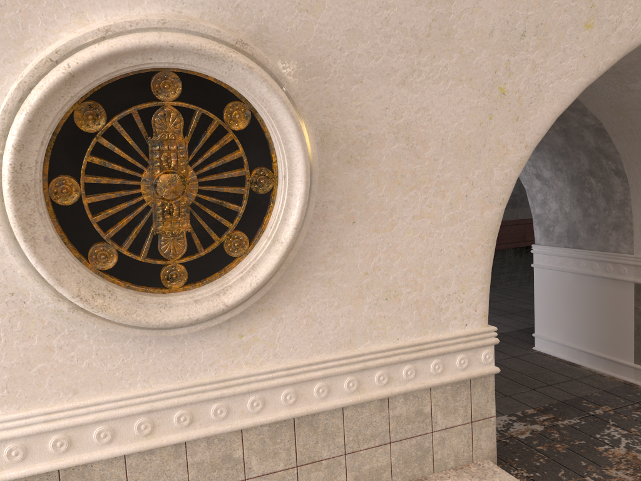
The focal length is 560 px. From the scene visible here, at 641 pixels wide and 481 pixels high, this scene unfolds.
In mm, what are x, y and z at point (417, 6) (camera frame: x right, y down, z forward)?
(385, -924, 2194)

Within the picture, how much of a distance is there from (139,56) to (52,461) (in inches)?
63.0

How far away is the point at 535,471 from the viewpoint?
383cm

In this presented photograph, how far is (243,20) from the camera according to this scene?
1987 mm

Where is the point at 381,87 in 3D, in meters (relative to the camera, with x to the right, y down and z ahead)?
(0.26, -0.64, 2.34)

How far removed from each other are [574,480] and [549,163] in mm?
3303

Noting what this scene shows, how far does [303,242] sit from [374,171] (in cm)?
45

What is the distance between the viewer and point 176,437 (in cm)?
238

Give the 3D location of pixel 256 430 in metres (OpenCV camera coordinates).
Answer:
(-0.29, 0.87, 2.53)

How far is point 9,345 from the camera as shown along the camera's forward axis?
211cm

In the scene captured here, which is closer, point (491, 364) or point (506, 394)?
point (491, 364)

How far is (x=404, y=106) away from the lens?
7.94 feet

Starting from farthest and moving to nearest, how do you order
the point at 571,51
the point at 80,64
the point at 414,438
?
the point at 414,438 > the point at 571,51 > the point at 80,64

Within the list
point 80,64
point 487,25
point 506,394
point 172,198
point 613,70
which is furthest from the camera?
point 506,394

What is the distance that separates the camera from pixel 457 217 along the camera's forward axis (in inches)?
109

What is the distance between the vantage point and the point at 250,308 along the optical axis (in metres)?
2.46

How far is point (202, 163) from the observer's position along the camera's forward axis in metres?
2.64

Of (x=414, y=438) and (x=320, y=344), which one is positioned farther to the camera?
(x=414, y=438)

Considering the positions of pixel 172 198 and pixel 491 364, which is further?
pixel 491 364

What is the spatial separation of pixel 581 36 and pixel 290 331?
1.91 metres

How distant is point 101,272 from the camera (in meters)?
2.16

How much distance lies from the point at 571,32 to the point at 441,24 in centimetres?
70

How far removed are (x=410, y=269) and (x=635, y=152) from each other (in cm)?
330
